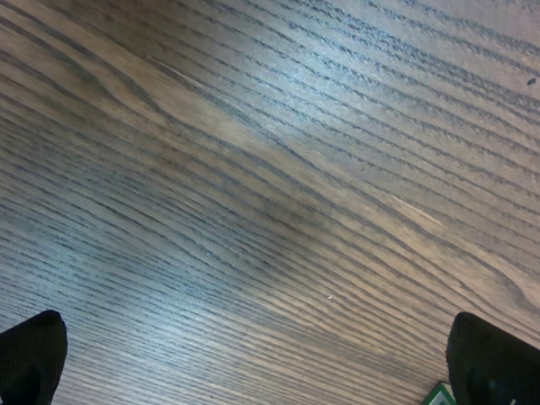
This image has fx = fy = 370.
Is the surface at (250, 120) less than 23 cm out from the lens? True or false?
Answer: true
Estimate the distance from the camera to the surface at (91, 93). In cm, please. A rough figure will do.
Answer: approx. 12 cm
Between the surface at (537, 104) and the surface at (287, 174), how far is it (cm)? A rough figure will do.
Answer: approx. 11 cm
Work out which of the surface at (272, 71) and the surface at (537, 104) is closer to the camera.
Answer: the surface at (272, 71)
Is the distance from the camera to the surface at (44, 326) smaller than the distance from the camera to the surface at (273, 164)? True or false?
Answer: true
